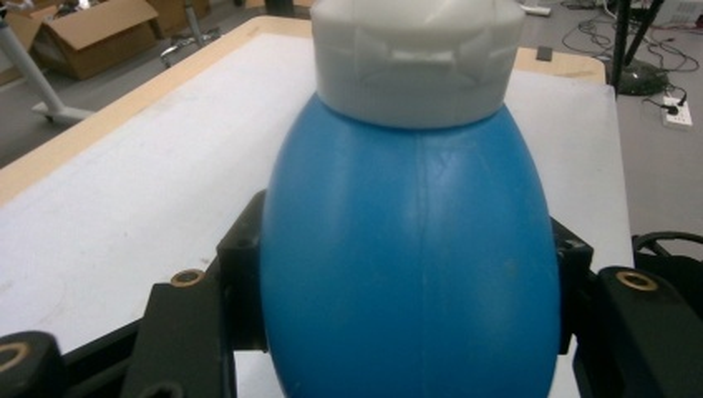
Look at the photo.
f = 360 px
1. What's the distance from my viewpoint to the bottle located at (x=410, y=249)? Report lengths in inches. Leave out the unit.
2.3
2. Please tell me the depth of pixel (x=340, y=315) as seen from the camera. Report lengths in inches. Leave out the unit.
2.4
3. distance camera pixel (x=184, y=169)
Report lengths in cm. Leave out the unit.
34.7
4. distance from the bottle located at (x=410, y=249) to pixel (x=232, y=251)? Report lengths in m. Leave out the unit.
0.039
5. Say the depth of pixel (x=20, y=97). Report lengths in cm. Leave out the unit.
206.6
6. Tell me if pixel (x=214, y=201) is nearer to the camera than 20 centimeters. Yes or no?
No
